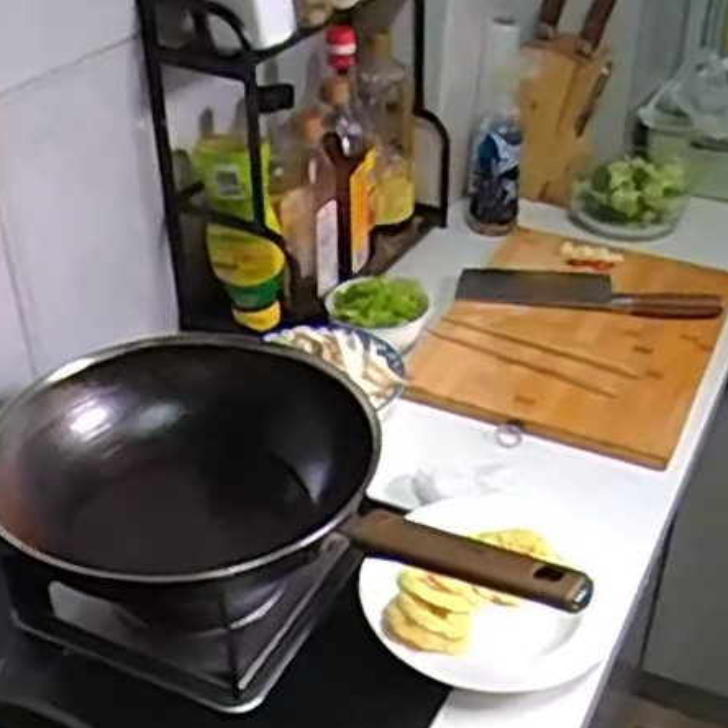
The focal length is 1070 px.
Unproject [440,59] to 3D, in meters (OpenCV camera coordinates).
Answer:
(0.094, -0.373, 1.326)

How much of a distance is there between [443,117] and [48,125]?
21.83 inches

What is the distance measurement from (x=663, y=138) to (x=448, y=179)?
0.996 ft

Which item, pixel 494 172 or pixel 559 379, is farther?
pixel 494 172

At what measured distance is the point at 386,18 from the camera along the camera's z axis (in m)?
1.287

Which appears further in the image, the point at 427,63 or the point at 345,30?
the point at 427,63

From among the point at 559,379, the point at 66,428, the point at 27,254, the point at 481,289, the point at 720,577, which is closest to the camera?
the point at 66,428

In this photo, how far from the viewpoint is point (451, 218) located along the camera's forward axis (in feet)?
4.735

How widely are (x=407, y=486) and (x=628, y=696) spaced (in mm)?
844

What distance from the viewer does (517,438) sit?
42.80 inches

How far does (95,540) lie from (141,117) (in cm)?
44.3

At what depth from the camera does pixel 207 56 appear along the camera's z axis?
3.418 feet

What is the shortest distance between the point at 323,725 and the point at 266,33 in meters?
0.628

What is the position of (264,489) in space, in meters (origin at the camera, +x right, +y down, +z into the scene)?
(-0.085, 0.109, 0.932)

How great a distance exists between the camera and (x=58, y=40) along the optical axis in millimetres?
971

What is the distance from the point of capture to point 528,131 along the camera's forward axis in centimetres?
142.7

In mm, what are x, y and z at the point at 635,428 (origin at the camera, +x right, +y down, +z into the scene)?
(277, 66, 1080)

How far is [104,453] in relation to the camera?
35.32 inches

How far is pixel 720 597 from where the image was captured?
4.970 feet

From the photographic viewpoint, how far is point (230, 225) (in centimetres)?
114.9

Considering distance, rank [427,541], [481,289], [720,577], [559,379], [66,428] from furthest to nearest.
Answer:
[720,577] > [481,289] > [559,379] > [66,428] > [427,541]

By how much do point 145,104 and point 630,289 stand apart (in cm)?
60.0
